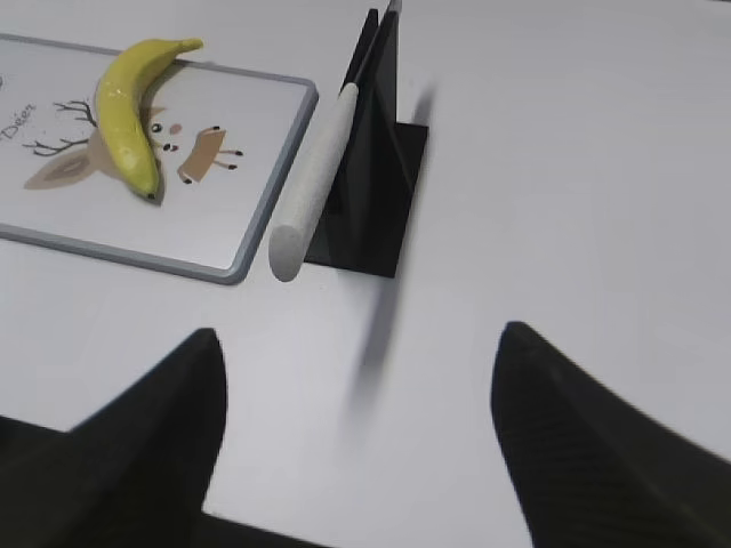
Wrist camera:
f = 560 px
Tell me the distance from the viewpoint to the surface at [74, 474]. The surface at [74, 474] sits about 69 millimetres away.
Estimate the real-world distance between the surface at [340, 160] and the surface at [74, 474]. Close to 275 millimetres.
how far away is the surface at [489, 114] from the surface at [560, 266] That's roughly 161 millimetres.
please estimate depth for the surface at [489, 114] About 502 millimetres.
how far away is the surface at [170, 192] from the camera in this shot Roughly 462 millimetres.
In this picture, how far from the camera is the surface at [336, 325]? It's roughly 402 millimetres from the lens.
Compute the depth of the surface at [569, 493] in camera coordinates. I'd estimate 85 millimetres.
